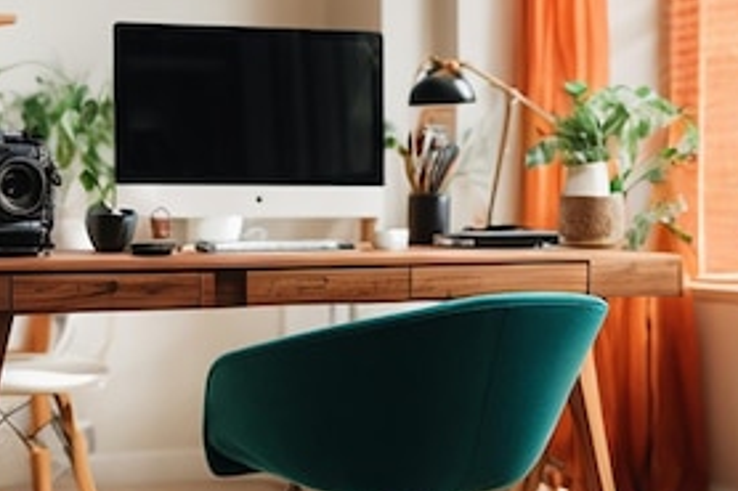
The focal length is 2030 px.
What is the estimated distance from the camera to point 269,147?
4.46 m

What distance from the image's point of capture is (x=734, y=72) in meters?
5.44

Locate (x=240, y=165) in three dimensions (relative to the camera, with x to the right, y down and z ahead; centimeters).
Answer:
(-28, -17, 442)

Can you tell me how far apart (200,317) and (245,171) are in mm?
1578

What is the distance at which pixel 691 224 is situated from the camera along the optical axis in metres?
5.50

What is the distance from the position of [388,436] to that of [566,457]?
228 cm

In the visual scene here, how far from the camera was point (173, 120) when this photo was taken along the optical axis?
435cm

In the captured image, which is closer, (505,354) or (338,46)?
(505,354)

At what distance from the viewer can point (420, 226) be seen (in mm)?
4524

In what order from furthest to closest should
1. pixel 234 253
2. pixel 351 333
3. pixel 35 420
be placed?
pixel 35 420
pixel 234 253
pixel 351 333

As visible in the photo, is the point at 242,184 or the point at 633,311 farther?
the point at 633,311

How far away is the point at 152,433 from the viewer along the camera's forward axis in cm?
587

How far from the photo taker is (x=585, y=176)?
183 inches

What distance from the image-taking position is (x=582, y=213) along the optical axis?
4627mm

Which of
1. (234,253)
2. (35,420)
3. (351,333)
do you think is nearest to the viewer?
(351,333)

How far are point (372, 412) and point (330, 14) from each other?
285 centimetres

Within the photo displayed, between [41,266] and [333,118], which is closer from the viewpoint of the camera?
[41,266]

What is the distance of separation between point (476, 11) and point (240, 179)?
4.64 ft

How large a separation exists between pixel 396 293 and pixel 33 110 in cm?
176

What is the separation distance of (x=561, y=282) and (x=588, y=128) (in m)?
0.70

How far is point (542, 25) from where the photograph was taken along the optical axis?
5.55m

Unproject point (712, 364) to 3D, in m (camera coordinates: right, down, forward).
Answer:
(0.89, 0.31, 5.39)

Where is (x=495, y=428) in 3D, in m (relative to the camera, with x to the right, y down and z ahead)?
(0.21, 0.31, 3.43)
